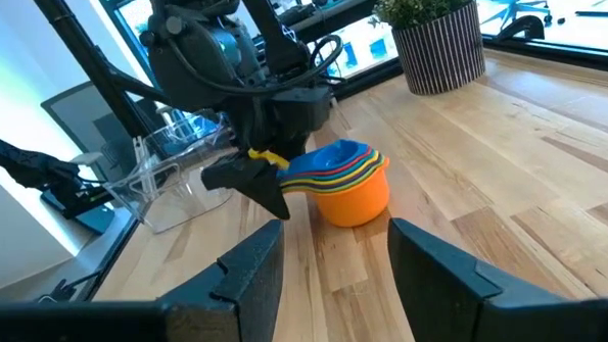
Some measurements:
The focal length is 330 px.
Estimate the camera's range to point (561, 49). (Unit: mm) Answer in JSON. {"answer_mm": 475}
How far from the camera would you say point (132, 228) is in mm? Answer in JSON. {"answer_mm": 597}
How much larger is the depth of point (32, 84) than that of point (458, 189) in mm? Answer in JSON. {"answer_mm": 2356}
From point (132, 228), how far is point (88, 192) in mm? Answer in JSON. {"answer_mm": 320}
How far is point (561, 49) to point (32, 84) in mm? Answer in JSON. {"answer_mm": 3432}
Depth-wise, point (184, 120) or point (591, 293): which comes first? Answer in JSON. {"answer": "point (591, 293)"}
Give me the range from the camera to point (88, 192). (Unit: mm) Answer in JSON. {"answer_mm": 820}
